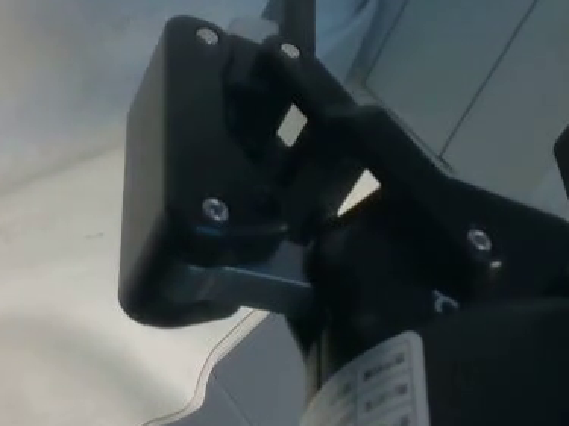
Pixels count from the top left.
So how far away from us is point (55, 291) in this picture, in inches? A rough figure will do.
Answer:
It's 23 inches away.
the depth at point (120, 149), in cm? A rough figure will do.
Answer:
53 centimetres, roughly.
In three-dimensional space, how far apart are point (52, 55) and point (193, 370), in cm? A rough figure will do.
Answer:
Around 41 centimetres.
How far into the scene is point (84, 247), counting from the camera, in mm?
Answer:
Roughly 580 millimetres.
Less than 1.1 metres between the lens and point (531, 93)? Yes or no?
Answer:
Yes
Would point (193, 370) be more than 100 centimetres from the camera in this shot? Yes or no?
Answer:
No
